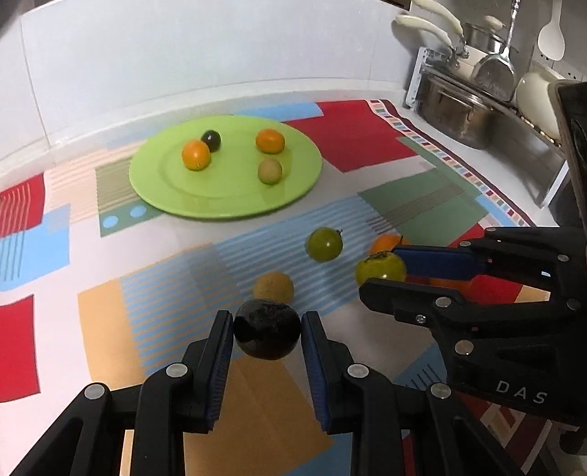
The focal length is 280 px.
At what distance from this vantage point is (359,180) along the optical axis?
12.81 inches

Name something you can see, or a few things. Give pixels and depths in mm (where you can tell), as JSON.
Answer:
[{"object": "rack", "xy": [529, 128]}, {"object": "small dark fruit", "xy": [211, 140], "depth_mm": 310}, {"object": "green plate", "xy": [293, 187], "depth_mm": 270}, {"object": "dark purple fruit", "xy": [267, 328], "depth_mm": 112}, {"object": "tan fruit", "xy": [269, 171], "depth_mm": 276}, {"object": "patterned cloth", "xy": [43, 258], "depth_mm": 189}]

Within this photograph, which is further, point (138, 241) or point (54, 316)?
point (138, 241)

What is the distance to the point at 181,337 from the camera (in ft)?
0.553

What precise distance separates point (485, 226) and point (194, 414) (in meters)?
0.376

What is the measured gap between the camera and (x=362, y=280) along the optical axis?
0.499ft

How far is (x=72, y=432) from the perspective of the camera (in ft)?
0.139

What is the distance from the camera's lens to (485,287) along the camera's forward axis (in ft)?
0.764

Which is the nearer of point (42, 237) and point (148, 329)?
point (148, 329)

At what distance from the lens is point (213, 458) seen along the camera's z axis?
11.7 cm

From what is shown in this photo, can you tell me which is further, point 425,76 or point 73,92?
point 425,76

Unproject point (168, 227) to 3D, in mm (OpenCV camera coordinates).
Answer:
(-114, -10, 236)

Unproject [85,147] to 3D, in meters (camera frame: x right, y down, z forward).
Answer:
(-0.274, -0.127, 0.282)

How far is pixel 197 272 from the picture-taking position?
20.7 centimetres

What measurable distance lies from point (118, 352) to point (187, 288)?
0.235 ft

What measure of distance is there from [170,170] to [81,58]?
20.3 centimetres

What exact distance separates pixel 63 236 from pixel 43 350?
12.4cm

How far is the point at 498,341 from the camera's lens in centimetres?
7.3
